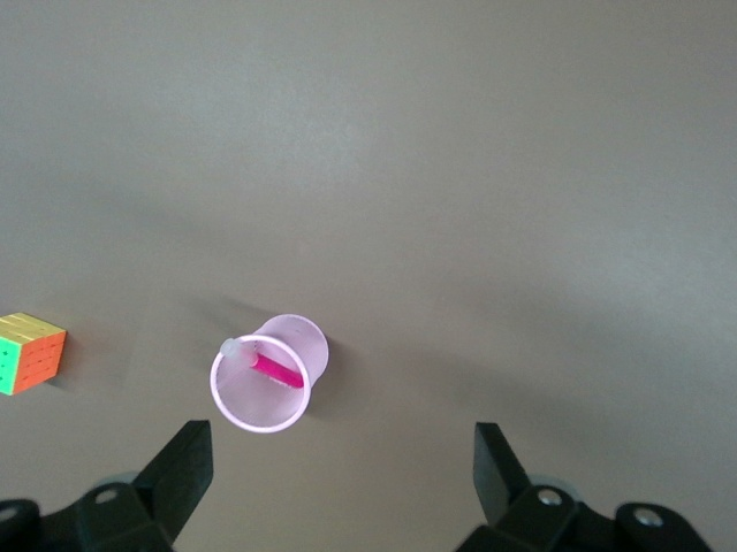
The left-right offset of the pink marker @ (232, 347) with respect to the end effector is 11 cm to the left.
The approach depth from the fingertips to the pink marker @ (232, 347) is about 22 cm.
